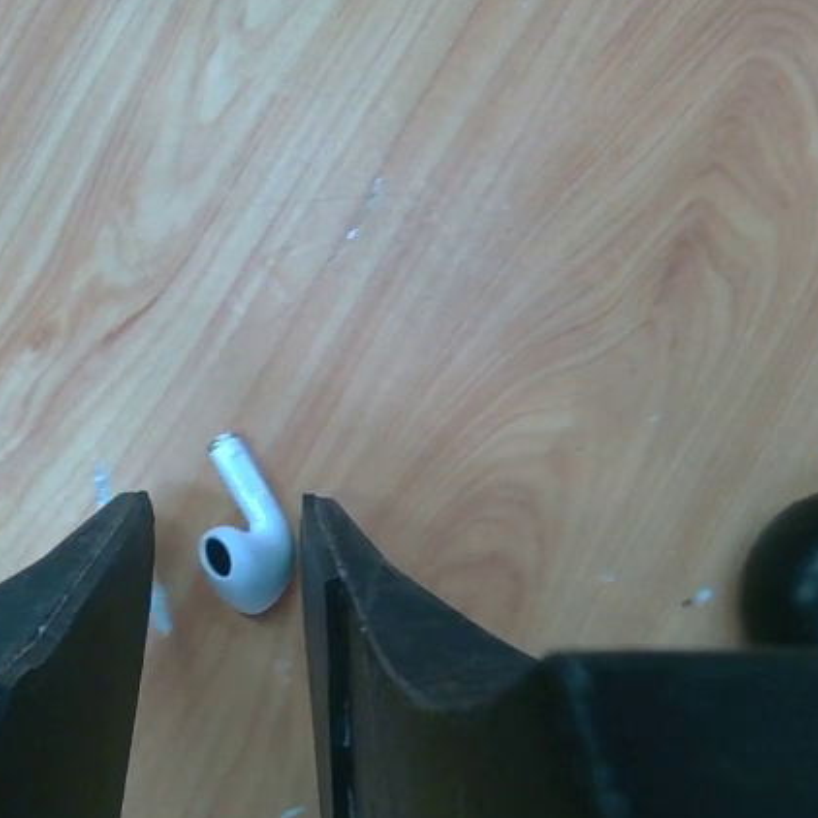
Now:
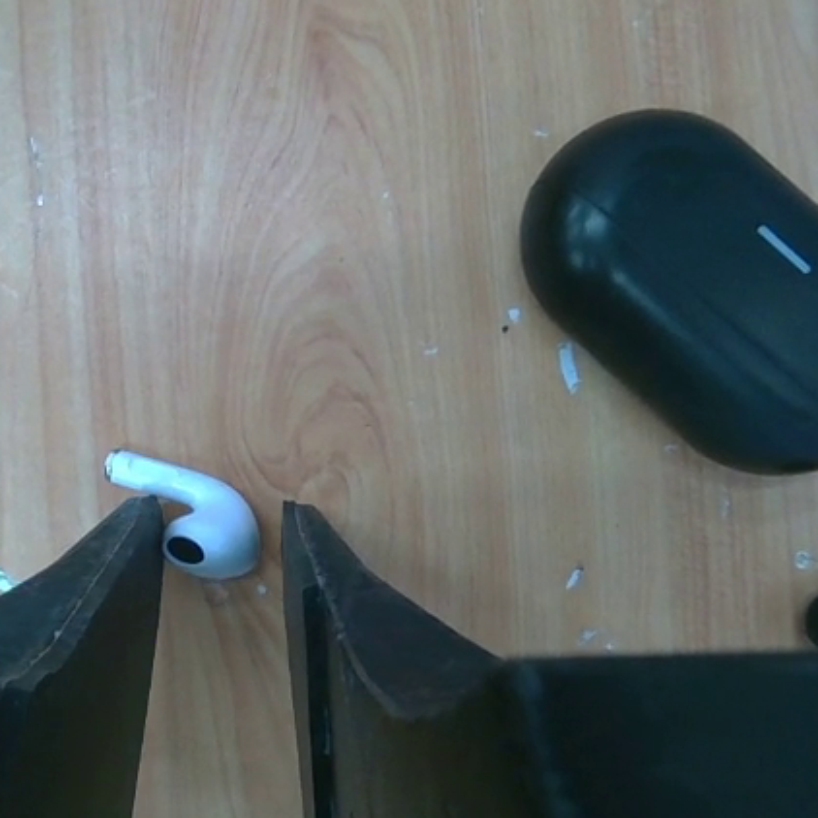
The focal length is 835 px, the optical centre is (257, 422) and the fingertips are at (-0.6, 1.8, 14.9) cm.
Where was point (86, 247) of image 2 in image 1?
[365, 297]
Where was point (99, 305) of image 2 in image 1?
[344, 353]
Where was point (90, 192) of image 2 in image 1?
[398, 253]
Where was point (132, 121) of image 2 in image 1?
[473, 218]
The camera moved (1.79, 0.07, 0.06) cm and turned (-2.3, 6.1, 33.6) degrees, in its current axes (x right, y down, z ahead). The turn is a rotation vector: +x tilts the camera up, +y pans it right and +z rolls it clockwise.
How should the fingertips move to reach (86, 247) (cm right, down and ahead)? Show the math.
Match in image 1: (365, 297)
Lens distortion: small
Corrected for the turn = (365, 297) rotated by (2.3, -6.1, -33.6) degrees = (184, 251)
Disparity in x = 184 - 86 = 98 px
Pixels from centre = 184 - 257 = -73 px
Depth = (focal length × move right - pixels from centre × move ahead) / disparity = (835 × 1.79 - (-73) × 0.06) / 98 = (1494.65 - (-4.38)) / 98 = 1499.03 / 98 = 15.3 cm
Right of the camera = (x - centre x) × depth / focal length = (86 - 257) × 15.3 / 835 = -3.1 cm
Down from the camera = (y - centre y) × depth / focal length = (247 - 422) × 15.3 / 835 = -3.2 cm
Offset = (right, down, depth) - fingertips = (-3.1, -3.2, 15.3) - (-0.6, 1.8, 14.9) = (-2.5, -5.0, 0.4) cm
Between the fingers? no
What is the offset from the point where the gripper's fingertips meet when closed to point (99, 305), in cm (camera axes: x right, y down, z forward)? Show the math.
Match in image 1: (344, 353)
Lens distortion: small
Corrected for the turn = (344, 353) rotated by (2.3, -6.1, -33.6) degrees = (198, 310)
Disparity in x = 198 - 99 = 99 px
Pixels from centre = 198 - 257 = -59 px
Depth = (focal length × move right - pixels from centre × move ahead) / disparity = (835 × 1.79 - (-59) × 0.06) / 99 = (1494.65 - (-3.54)) / 99 = 1498.19 / 99 = 15.1 cm
Right of the camera = (x - centre x) × depth / focal length = (99 - 257) × 15.1 / 835 = -2.9 cm
Down from the camera = (y - centre y) × depth / focal length = (305 - 422) × 15.1 / 835 = -2.1 cm
Offset = (right, down, depth) - fingertips = (-2.9, -2.1, 15.1) - (-0.6, 1.8, 14.9) = (-2.3, -3.9, 0.2) cm
Between the fingers? no
